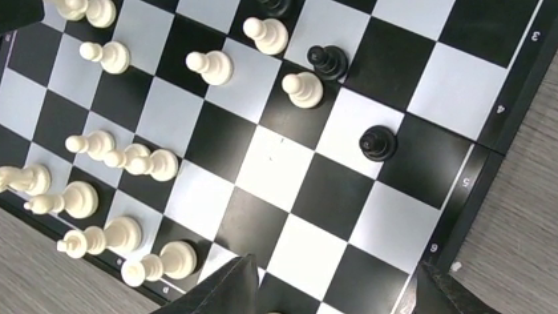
Prompt: To place the white pawn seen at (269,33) at the square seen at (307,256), would a person move it down or up in the picture?
Response: Down

Prompt: Would the robot find the square narrow enough for its fingers, which open to 20 mm?
Response: No

